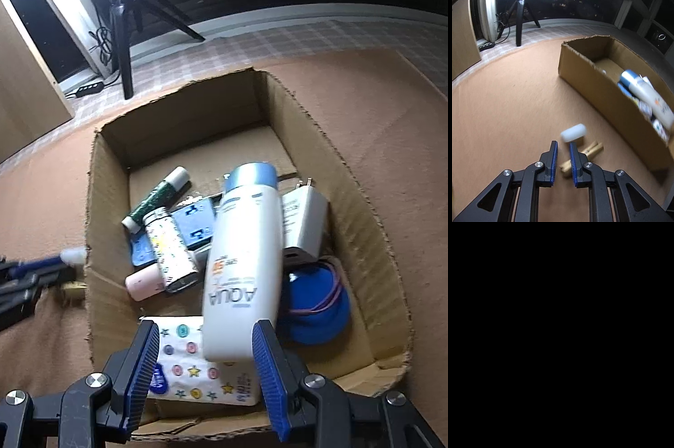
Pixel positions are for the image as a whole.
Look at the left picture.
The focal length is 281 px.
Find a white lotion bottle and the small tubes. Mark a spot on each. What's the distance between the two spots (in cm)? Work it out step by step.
White lotion bottle: at (243, 258), depth ~ 15.1 cm
Small tubes: at (157, 199), depth ~ 22.8 cm
Offset across the image ~ 7.7 cm
Depth offset = 22.8 - 15.1 = 7.7 cm
Total distance = sqrt(offset across the image**2 + depth offset**2) = sqrt(7.7**2 + 7.7**2) = 10.9 cm
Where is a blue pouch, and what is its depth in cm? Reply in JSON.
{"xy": [315, 299], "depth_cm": 15.7}
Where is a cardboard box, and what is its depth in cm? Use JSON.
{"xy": [375, 231], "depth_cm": 13.1}
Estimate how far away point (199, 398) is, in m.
0.147
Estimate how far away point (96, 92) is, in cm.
40.9
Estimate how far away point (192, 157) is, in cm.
25.7
